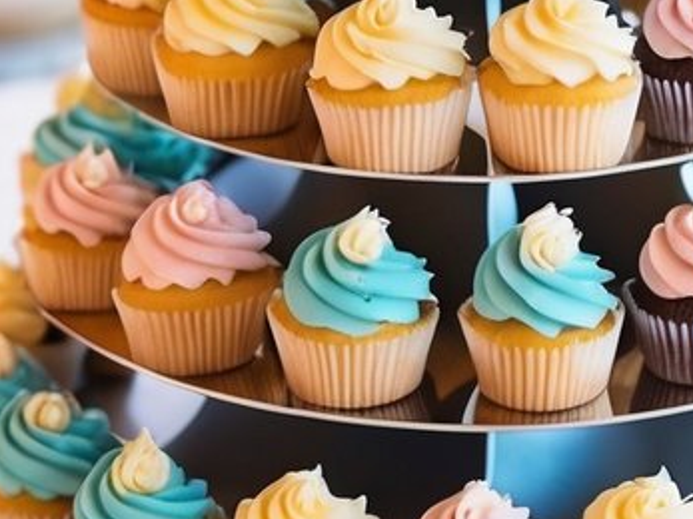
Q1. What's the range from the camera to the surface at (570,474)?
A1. 1.58 meters

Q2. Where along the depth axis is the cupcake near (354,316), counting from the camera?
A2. 1.50 meters

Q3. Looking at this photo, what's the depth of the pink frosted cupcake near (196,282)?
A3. 1.55 meters

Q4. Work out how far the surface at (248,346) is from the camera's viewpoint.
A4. 1.57 meters

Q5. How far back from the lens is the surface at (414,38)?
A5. 1.53 meters

